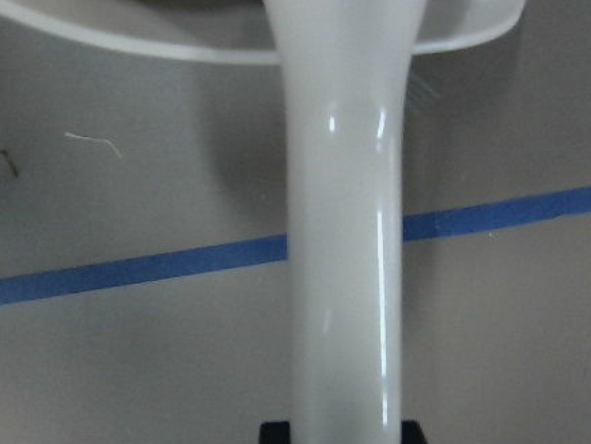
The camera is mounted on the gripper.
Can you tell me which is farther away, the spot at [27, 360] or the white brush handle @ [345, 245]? the spot at [27, 360]
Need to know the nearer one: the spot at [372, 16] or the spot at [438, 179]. the spot at [372, 16]
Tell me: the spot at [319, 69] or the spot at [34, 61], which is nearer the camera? the spot at [319, 69]
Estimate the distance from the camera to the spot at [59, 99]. 19.1 centimeters
